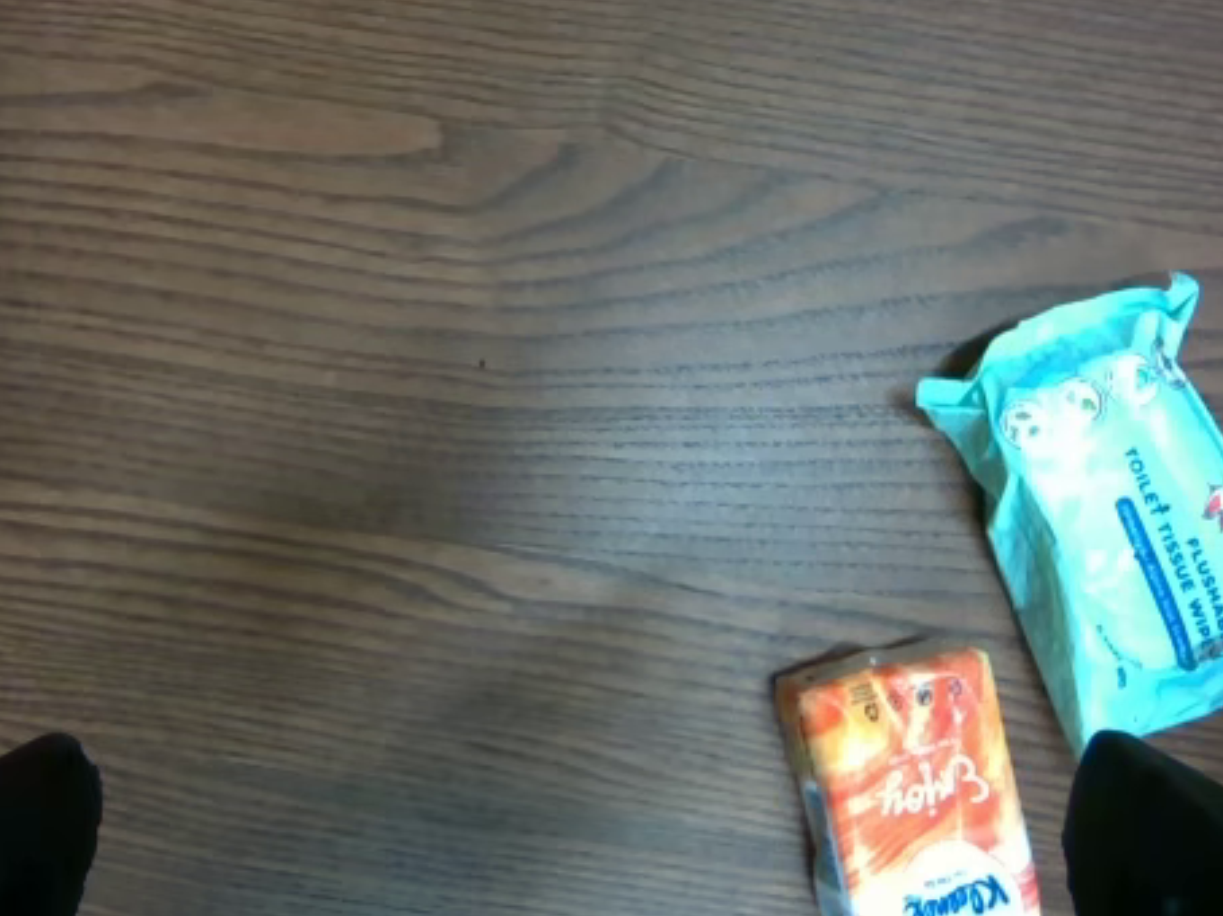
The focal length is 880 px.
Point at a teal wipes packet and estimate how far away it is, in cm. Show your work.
Location: (1159, 583)
Edges: (1044, 313), (1206, 712)
Apparent size = sqrt((1206 - 1044)**2 + (712 - 313)**2) = 431 px
Physical size ~ 11.5 cm
Distance from the camera = focal length * physical size / apparent size = 880 * 11.5 / 431 = 23.5 cm
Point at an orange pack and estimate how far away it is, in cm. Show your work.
Location: (890, 712)
Edges: (810, 823), (1011, 782)
Apparent size = sqrt((1011 - 810)**2 + (823 - 782)**2) = 205 px
Physical size ~ 5.1 cm
Distance from the camera = focal length * physical size / apparent size = 880 * 5.1 / 205 = 21.9 cm
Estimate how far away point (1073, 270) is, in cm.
25.6
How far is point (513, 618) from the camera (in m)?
0.25
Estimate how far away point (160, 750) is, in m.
0.25
